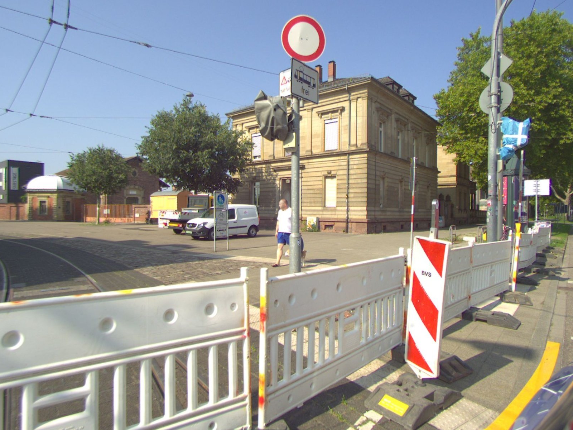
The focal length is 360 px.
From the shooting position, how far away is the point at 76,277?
7.28 meters

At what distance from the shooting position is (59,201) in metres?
38.3

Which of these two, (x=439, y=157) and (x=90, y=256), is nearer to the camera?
(x=90, y=256)

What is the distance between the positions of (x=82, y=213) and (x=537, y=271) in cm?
4309

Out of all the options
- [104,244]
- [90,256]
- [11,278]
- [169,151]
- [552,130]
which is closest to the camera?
[11,278]

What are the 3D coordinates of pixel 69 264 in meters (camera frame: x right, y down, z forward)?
(-5.50, 1.22, 8.74)

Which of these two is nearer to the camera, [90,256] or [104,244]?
[90,256]

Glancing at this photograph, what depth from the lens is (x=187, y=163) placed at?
2248 centimetres

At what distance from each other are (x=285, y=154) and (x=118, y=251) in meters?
17.5

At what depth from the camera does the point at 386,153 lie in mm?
25398

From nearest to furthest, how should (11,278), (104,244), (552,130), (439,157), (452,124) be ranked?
(11,278) < (104,244) < (552,130) < (452,124) < (439,157)

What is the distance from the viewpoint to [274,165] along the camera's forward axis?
92.8ft

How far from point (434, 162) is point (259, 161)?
17.4 m

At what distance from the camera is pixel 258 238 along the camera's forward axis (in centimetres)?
1837

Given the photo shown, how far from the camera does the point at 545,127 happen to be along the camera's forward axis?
27.4 metres

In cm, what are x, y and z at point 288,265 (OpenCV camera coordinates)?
(3, 123, 899)

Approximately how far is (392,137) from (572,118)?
42.3 feet

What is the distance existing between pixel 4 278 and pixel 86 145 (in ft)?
87.1

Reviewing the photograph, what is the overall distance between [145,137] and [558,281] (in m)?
22.4

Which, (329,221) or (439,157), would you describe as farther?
(439,157)

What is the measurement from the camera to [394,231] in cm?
2468

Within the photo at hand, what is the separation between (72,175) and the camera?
29825 mm

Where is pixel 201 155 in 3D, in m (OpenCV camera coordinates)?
(-5.56, -3.73, 22.84)
